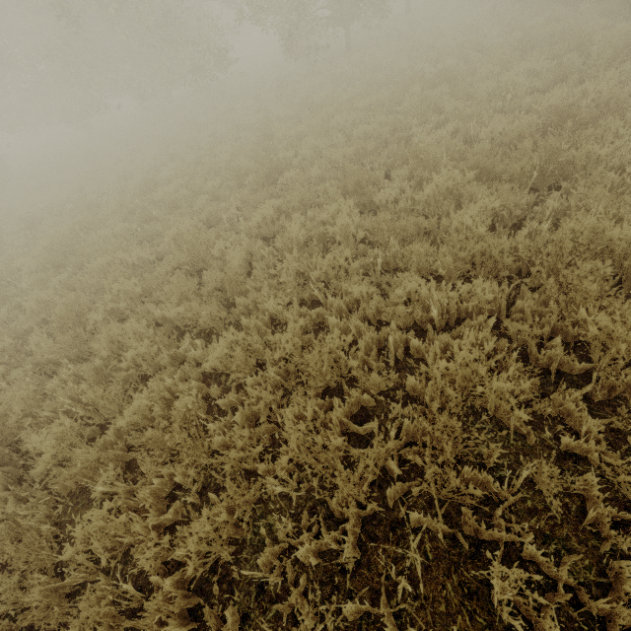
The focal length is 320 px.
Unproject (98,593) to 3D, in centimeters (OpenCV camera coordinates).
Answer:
(-189, 241, 274)

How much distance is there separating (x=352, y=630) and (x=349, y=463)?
3.78 ft

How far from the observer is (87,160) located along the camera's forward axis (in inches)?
654

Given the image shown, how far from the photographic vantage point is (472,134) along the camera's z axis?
650cm

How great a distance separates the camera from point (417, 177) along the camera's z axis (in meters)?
6.07

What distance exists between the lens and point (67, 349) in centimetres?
517

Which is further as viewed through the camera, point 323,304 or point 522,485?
point 323,304

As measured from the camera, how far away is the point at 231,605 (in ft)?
8.13

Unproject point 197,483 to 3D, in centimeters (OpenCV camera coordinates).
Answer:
(-126, 179, 336)

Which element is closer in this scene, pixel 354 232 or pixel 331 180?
pixel 354 232

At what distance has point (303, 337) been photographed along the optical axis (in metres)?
4.12

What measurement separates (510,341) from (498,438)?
1.15 meters

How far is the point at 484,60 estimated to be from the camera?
9.25 meters

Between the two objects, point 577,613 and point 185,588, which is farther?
point 185,588

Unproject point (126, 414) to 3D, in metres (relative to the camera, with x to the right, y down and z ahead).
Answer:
(-2.18, 1.15, 3.65)

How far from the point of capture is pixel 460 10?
625 inches

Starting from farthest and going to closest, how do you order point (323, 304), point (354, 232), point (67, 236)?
point (67, 236), point (354, 232), point (323, 304)

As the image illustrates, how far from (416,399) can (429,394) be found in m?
0.32

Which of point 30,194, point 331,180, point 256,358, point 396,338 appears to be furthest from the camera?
point 30,194

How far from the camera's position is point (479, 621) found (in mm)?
2148

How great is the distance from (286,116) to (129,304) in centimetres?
943

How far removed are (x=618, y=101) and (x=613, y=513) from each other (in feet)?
22.6

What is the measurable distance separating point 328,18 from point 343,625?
2190 cm
